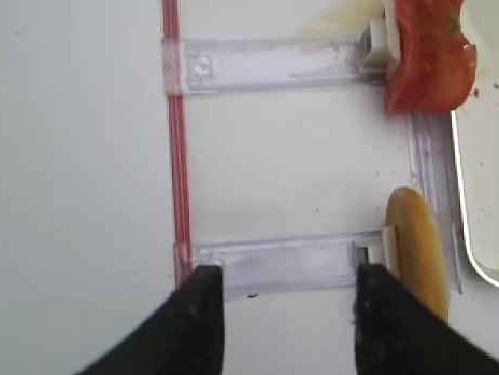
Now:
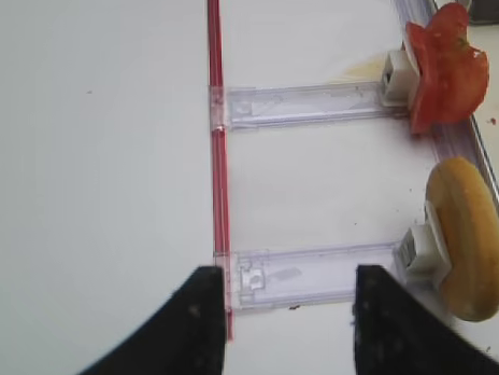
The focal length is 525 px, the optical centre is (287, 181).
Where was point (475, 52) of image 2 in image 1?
[465, 44]
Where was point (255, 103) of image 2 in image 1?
[216, 59]
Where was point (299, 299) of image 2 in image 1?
[259, 288]
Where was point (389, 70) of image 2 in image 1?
[369, 38]
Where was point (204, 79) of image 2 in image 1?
[158, 22]
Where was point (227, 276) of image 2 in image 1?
[188, 264]
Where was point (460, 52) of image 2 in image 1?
[450, 37]
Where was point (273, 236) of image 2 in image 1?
[234, 223]
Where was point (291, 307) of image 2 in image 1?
[250, 296]
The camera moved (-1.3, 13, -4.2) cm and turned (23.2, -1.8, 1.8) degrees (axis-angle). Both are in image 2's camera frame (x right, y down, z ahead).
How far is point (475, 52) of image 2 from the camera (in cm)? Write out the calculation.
Same point in image 1: (465, 44)
Lens distortion: small
Corrected for the turn = (465, 44) rotated by (-23.2, 1.8, -1.8) degrees = (478, 254)
Shift in y = 254 - 52 = 202 px
Pixels from centre = 254 - 181 = 73 px
Depth = (focal length * move down - pixels from centre * move ahead) / shift = (525 * 13 - 73 * (-4.2)) / 202 = (6825 - (-306.6)) / 202 = 7131.6 / 202 = 35.3 cm
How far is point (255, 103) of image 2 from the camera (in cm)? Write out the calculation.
Same point in image 1: (216, 59)
Lens distortion: small
Corrected for the turn = (216, 59) rotated by (-23.2, 1.8, -1.8) degrees = (233, 277)
Shift in y = 277 - 103 = 174 px
Pixels from centre = 277 - 181 = 96 px
Depth = (focal length * move down - pixels from centre * move ahead) / shift = (525 * 13 - 96 * (-4.2)) / 174 = (6825 - (-403.2)) / 174 = 7228.2 / 174 = 41.5 cm
